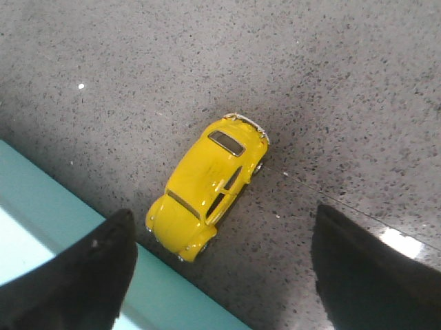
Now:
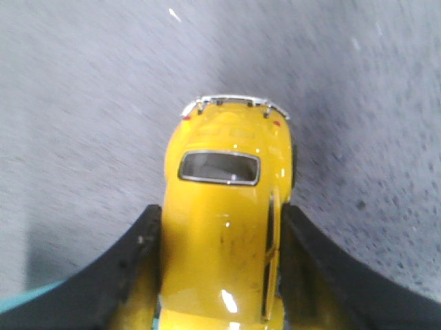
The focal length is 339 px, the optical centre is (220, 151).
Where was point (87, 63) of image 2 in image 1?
out of view
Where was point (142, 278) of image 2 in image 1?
on the gripper
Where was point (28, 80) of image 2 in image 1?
out of view
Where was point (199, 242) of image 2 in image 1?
moved
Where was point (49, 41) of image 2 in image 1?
out of view
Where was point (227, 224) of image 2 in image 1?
moved
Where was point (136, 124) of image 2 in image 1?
[108, 36]
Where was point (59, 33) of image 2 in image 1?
out of view
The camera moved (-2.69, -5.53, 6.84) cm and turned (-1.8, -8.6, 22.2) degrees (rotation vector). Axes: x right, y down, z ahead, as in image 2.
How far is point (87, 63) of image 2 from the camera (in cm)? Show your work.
In image 1: out of view, so can't triangulate
Depth ≈ 26.7 cm
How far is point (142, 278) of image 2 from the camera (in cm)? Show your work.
In image 1: it moves with the camera, so can't triangulate
Depth ≈ 9.0 cm
